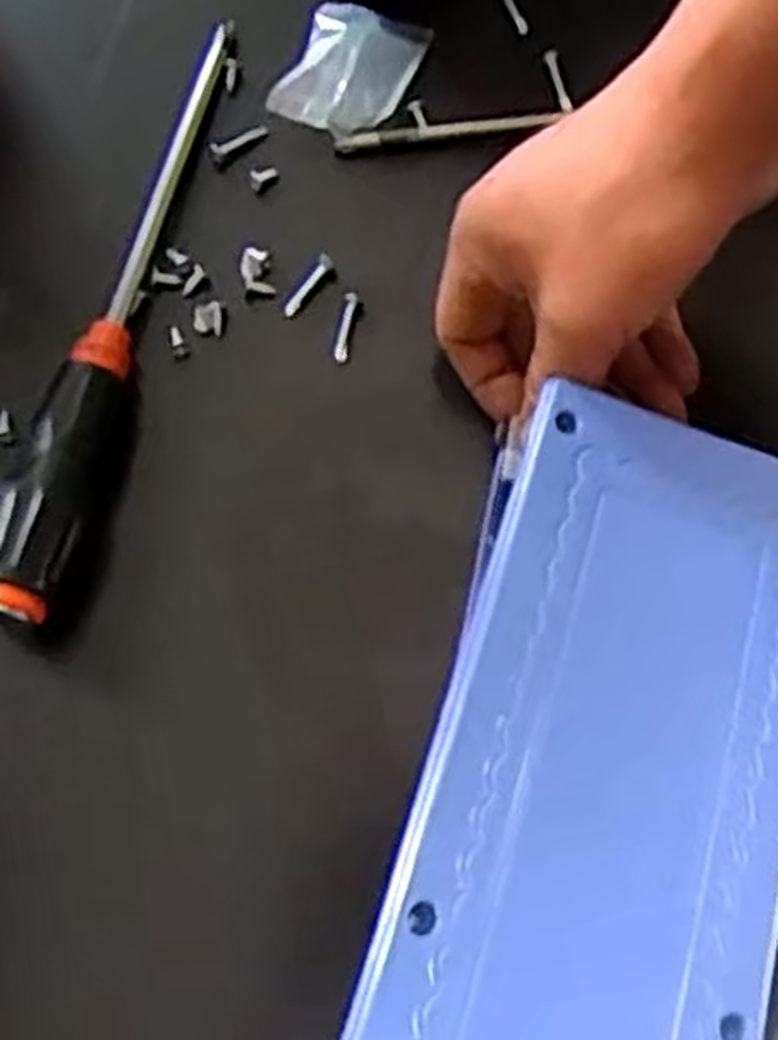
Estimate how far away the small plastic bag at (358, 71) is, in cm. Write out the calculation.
Endpoints: (373, 11), (313, 131)
Real span ≈ 5.1 cm
Span in pixels = √((373 - 313)² + (131 - 11)²) = 134 px
Focal length ≈ 1210 px
Depth = focal length × real span / span in pixels = 1210 × 5.1 / 134 = 46.1 cm
